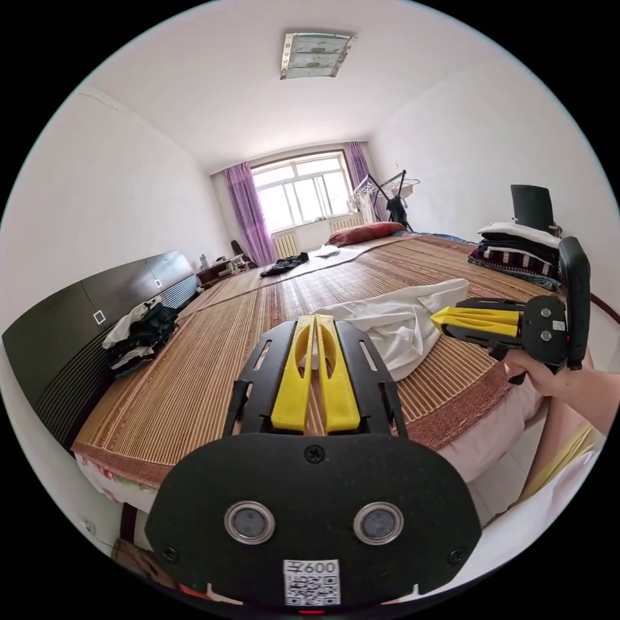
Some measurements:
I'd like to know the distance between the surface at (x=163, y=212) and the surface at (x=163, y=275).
97.7 centimeters
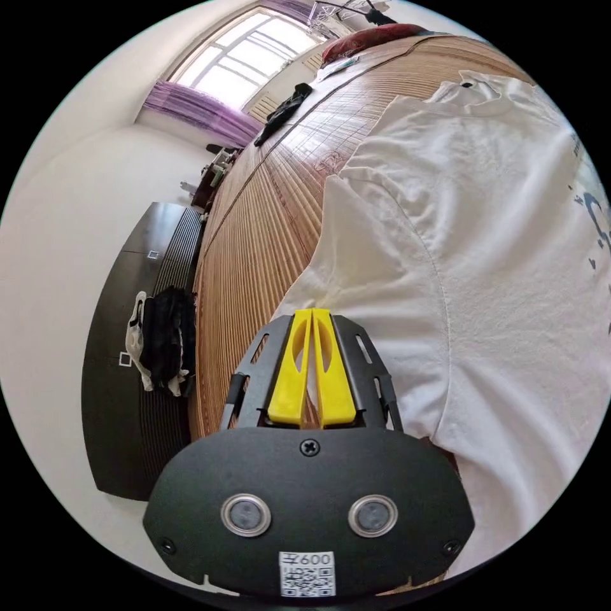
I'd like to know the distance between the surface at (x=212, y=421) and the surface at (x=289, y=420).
43.4 centimeters
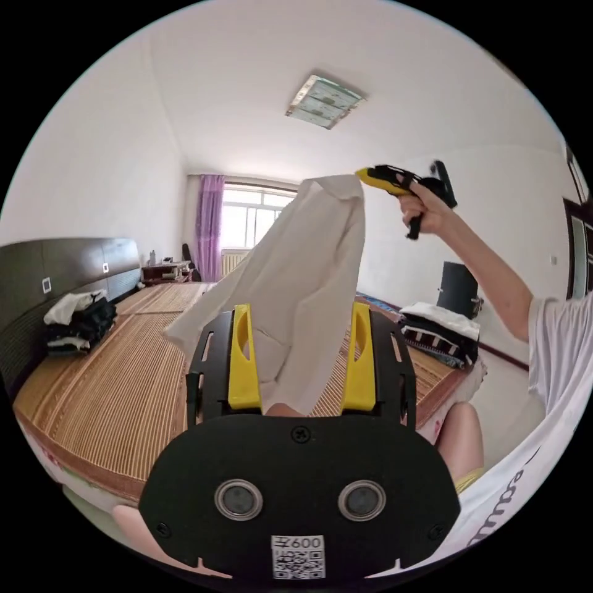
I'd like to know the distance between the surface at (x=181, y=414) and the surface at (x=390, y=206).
392.6 centimeters
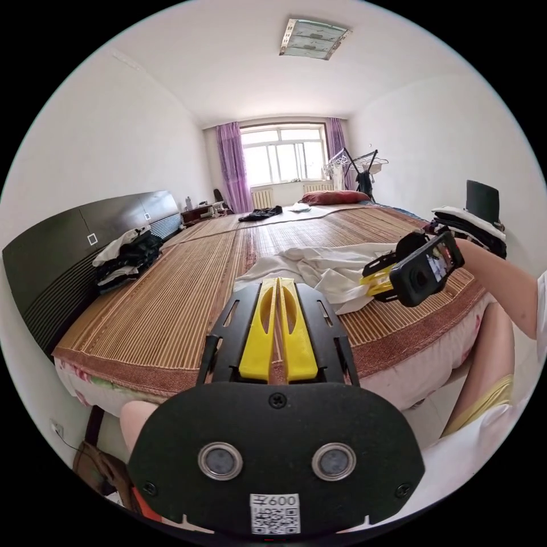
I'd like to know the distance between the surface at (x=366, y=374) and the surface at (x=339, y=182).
383.5 centimeters
